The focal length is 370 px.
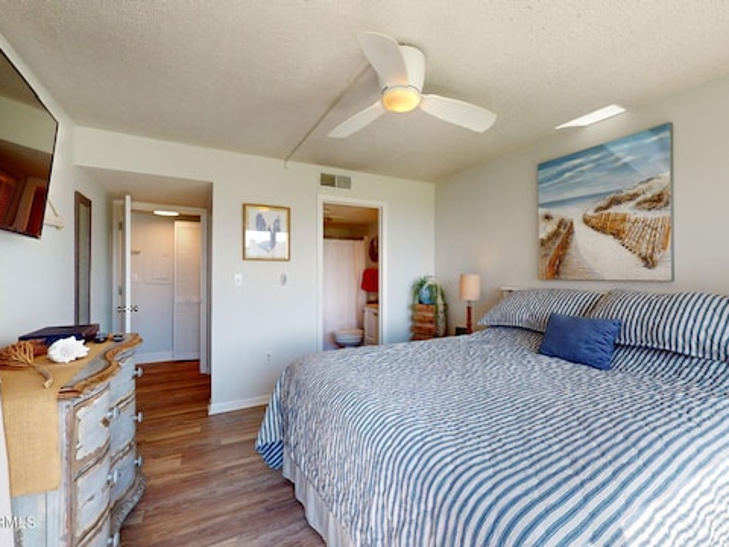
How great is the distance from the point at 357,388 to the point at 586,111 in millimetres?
2358

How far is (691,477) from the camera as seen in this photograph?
0.92 m

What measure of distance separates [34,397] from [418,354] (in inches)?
66.4

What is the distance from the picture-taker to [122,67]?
2.19 m

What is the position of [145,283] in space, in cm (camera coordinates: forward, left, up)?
(536, 289, -14)

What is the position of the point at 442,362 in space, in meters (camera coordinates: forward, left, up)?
(2.09, -0.46, -0.51)

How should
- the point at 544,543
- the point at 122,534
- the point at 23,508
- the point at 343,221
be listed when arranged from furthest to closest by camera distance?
the point at 343,221, the point at 122,534, the point at 23,508, the point at 544,543

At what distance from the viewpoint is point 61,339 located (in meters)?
1.72

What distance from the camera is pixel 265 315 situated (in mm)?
3713

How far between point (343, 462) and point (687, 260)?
2.27 m

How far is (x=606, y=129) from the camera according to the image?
246 cm

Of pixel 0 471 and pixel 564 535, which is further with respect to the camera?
pixel 0 471

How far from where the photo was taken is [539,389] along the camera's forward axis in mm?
1551

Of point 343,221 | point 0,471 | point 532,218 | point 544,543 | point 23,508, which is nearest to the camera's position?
point 544,543

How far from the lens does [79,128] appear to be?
3.09 m

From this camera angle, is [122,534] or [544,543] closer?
[544,543]

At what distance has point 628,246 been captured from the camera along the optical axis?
232 cm

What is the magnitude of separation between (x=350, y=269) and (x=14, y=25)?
441 cm

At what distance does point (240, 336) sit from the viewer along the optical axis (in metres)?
3.63

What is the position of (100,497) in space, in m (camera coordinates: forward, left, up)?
(1.54, 0.99, -0.86)

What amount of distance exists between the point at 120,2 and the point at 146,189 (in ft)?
8.04

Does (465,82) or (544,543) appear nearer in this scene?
(544,543)

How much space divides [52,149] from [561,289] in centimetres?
326
